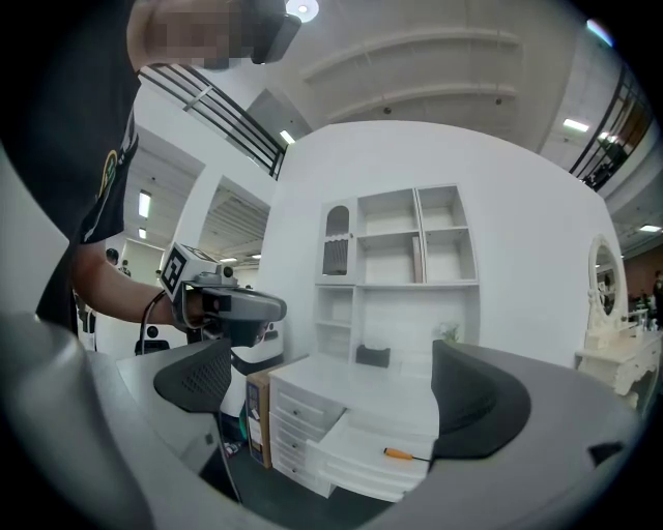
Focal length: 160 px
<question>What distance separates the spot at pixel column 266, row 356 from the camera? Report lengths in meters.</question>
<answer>1.018m</answer>
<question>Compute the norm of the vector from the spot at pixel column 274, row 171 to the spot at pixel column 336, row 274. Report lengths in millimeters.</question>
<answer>2189mm</answer>
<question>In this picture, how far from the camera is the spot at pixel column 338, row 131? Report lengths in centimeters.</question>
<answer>178.0cm</answer>
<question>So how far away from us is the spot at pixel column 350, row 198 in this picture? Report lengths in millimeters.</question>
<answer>1109mm</answer>
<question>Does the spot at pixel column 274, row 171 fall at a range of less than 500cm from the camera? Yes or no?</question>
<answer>Yes</answer>
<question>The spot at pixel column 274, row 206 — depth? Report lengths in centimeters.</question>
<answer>194.2cm</answer>
